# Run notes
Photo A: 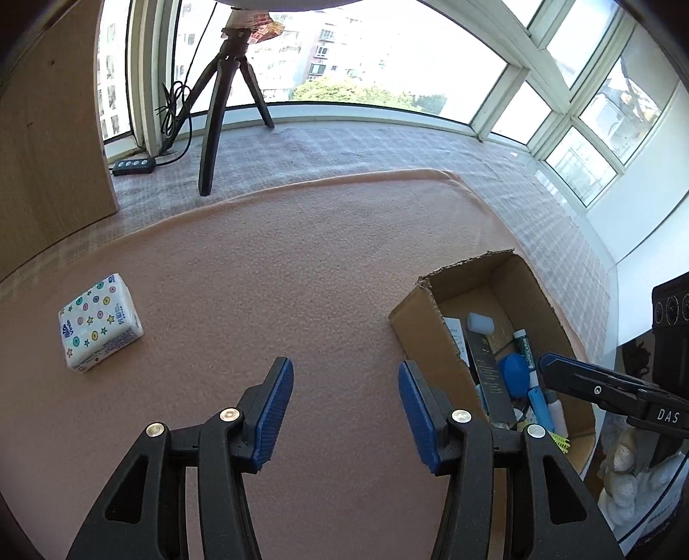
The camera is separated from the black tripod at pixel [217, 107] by 20.8 centimetres.
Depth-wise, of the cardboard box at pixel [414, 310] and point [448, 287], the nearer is the cardboard box at pixel [414, 310].
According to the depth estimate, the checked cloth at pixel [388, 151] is 42.1 centimetres from the camera.
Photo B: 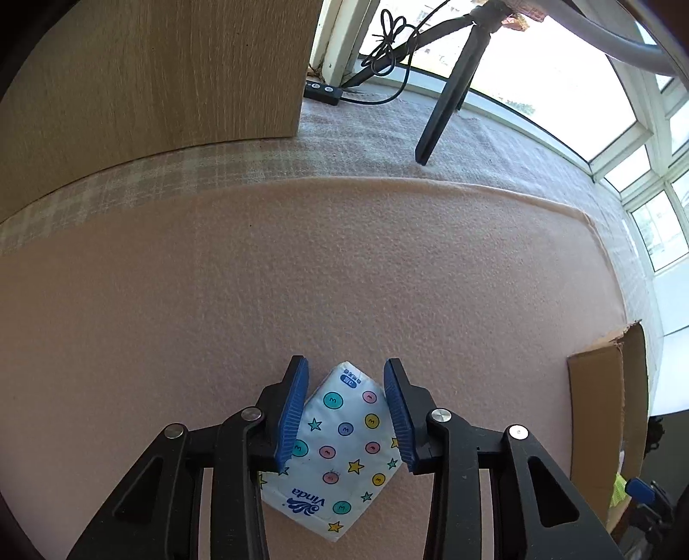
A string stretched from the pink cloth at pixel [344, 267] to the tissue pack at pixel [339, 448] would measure 9.9 centimetres.
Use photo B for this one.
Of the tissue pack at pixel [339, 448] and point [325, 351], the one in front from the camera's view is the tissue pack at pixel [339, 448].
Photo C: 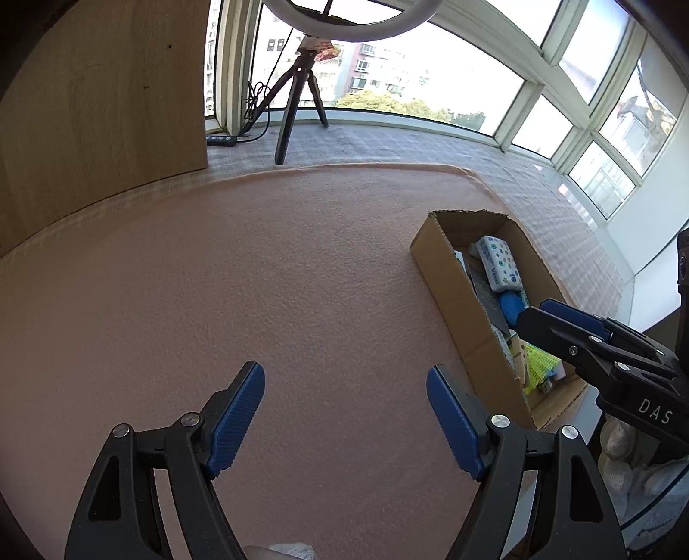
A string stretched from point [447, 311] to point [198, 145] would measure 40.5 centimetres.
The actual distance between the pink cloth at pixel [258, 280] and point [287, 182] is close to 17.0 centimetres.
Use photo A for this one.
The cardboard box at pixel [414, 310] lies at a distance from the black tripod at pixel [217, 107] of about 28.6 centimetres.
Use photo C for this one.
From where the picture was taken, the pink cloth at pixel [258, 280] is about 25.6 centimetres away.
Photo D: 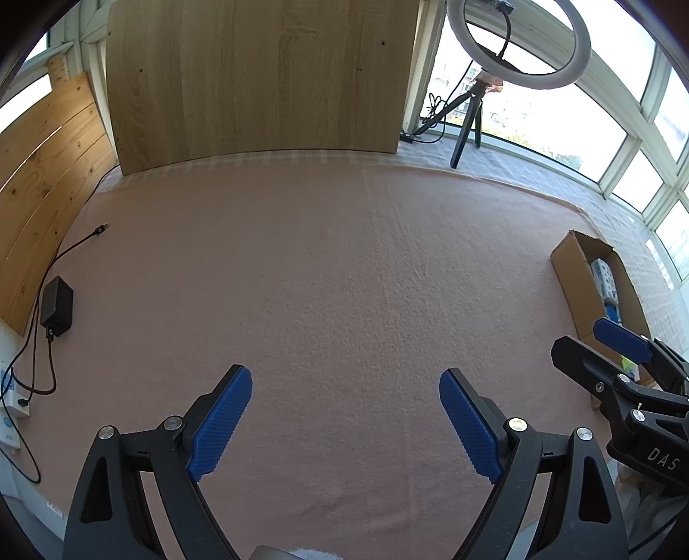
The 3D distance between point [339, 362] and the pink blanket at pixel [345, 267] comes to 10.3 centimetres.
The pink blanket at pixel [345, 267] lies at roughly 28.0 centimetres from the camera.
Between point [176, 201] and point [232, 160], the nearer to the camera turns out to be point [176, 201].
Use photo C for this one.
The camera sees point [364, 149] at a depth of 45.4 centimetres.
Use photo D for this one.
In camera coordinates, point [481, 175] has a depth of 44.2 centimetres.
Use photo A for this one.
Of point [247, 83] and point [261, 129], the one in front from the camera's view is point [247, 83].
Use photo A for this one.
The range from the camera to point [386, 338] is 23.2 centimetres.
